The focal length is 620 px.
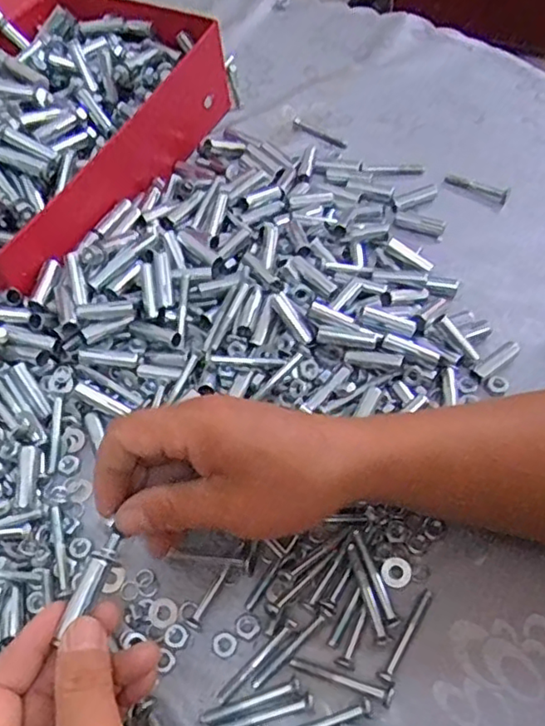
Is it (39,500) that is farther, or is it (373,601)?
(39,500)

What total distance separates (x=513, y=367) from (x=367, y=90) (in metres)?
0.334

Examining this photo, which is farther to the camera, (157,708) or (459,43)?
(459,43)

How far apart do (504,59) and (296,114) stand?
0.220 meters

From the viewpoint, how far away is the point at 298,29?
0.690 m

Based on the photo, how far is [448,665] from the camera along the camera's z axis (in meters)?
0.321

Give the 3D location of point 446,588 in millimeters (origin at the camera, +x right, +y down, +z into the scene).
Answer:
(100, 130, 345)

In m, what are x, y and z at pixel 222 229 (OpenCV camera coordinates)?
(-0.040, -0.104, 0.501)

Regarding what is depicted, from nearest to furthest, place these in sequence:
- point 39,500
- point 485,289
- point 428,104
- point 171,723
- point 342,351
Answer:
1. point 171,723
2. point 39,500
3. point 342,351
4. point 485,289
5. point 428,104

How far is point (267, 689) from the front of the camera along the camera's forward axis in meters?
0.317

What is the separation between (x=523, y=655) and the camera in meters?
0.323

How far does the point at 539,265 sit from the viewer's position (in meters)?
0.483

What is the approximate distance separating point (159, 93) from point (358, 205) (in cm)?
19.3

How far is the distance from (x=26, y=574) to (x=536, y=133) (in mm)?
552

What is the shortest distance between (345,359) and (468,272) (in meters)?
0.133

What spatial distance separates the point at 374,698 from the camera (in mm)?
309

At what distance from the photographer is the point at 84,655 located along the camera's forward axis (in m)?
0.258

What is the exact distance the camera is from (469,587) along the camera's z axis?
346 mm

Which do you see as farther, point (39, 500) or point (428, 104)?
point (428, 104)

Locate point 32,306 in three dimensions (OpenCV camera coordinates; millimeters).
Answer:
(-164, -38, 429)

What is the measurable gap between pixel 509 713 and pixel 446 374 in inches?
8.13

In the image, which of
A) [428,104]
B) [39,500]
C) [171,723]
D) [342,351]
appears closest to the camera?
[171,723]

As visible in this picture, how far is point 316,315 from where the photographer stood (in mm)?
426
